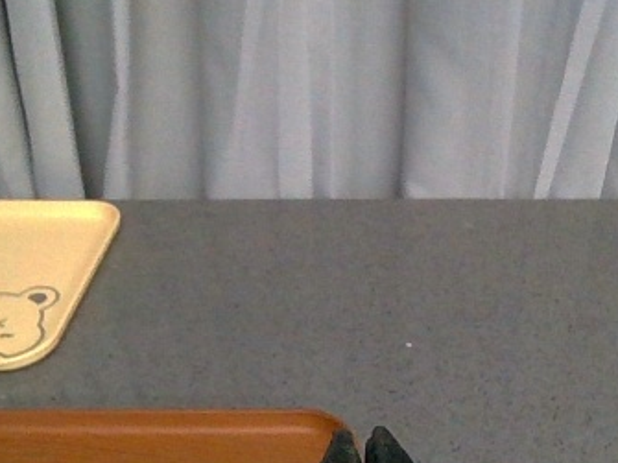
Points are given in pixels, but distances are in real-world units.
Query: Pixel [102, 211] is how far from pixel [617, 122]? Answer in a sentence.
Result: In the real scene, pixel [617, 122] and pixel [102, 211] are separated by 45.9 cm, point to point.
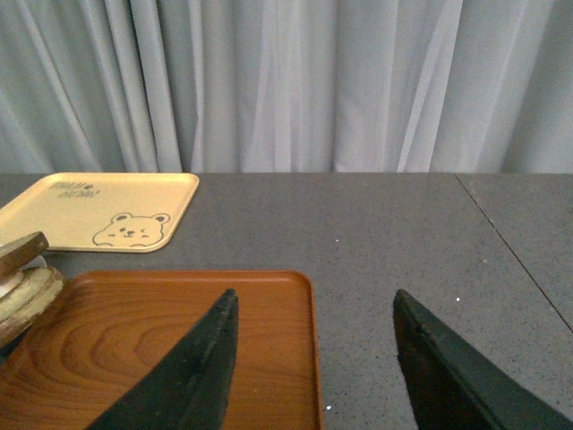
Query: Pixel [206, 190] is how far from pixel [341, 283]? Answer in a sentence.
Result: In the real scene, pixel [341, 283] and pixel [206, 190] are separated by 32.4 cm, point to point.
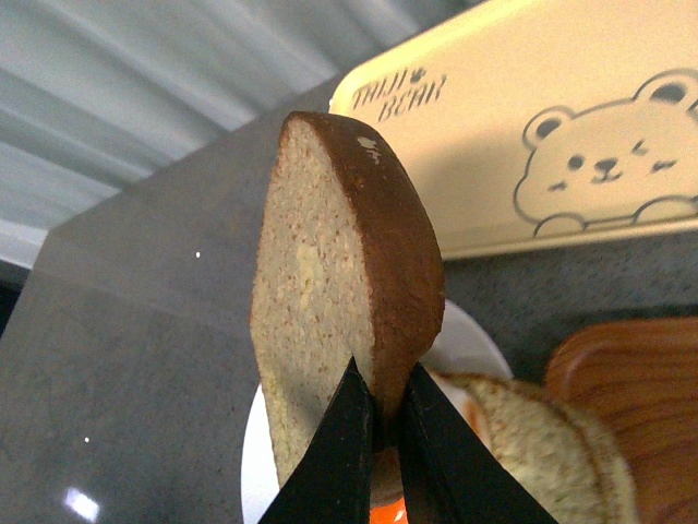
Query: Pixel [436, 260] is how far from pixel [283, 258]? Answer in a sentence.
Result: In the real scene, pixel [283, 258] and pixel [436, 260] are separated by 7.3 cm, point to point.
